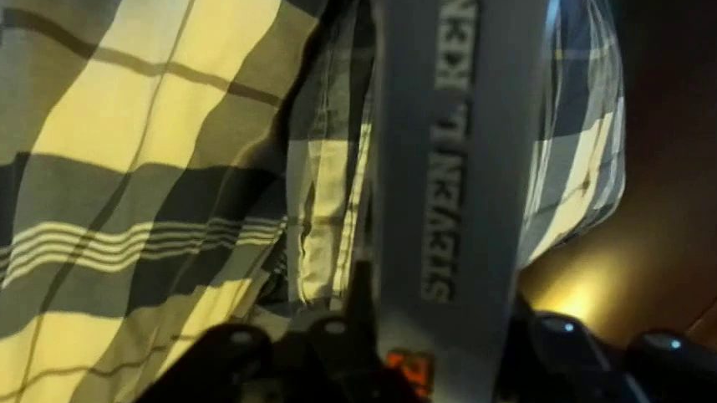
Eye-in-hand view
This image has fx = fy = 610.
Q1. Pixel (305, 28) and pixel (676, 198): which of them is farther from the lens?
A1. Comparing how far pixel (305, 28) and pixel (676, 198) are from the camera, the farther is pixel (676, 198).

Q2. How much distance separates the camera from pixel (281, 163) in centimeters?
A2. The depth of pixel (281, 163) is 62.7 cm.

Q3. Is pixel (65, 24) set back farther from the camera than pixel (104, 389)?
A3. no

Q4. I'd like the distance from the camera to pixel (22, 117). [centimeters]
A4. Pixel (22, 117) appears at a camera distance of 32.3 cm.

